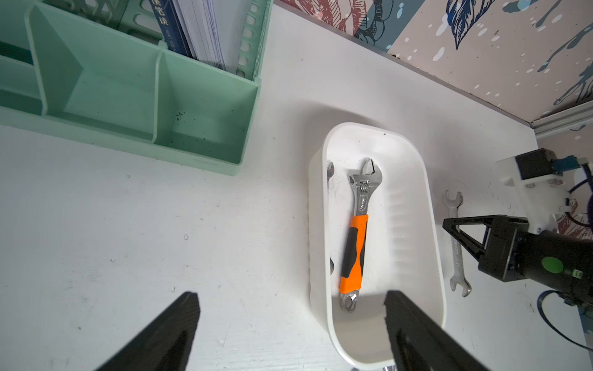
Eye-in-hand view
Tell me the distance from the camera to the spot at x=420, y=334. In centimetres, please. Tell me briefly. Close to 7.1 cm.
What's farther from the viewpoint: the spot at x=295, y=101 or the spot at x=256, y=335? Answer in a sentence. That's the spot at x=295, y=101.
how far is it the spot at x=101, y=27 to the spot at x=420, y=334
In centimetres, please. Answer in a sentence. That's roughly 26.7 cm.
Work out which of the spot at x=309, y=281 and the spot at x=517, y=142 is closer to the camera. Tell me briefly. Looks like the spot at x=309, y=281.
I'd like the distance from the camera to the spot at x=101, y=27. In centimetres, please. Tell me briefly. About 16.1 cm.
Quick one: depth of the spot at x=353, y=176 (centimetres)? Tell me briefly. Around 32.3 cm.
